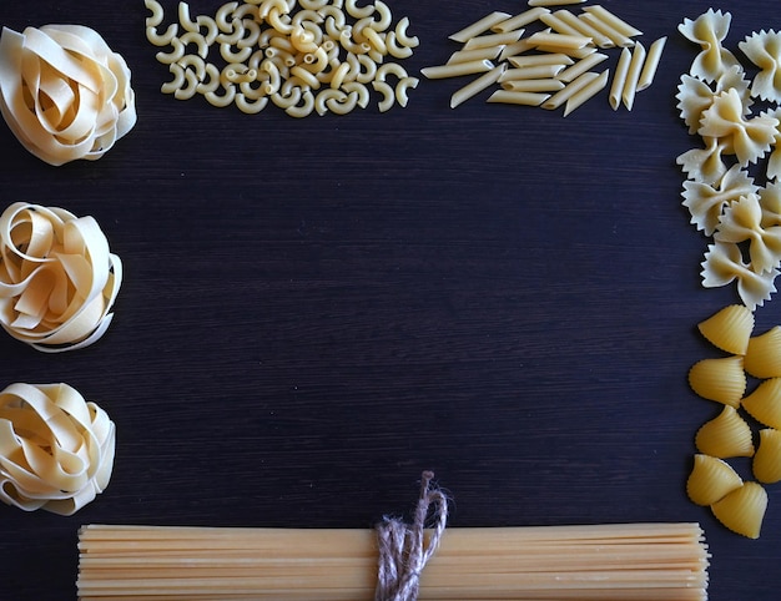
Question: In this photo, does the ridged pasta shell located at (742, 510) lie less than 40 centimeters from the point the shot was taken from? Return a boolean.
Answer: False

Question: How far is the ridged penne tube located at (457, 69) from me, looking through this camera?
Answer: It's 52.2 centimeters away.

Question: camera to the bow tie pasta piece located at (709, 44) distance pls
Answer: That's 52.7 centimeters.

Question: Along the viewing direction, how far away is the point at (9, 417)?
Answer: 48.9 centimeters, roughly.

Question: If I drew a straight line from the ridged pasta shell located at (742, 510) to the ridged penne tube located at (457, 69), how long would it be?
Answer: About 21.4 centimeters apart.

Question: How far does the camera sit from the point at (606, 205)?
Answer: The camera is 52.0 centimeters from the point at (606, 205).

Question: Tell me if the point at (162, 420) is beyond 80 centimeters from the camera. Return a boolean.
Answer: False

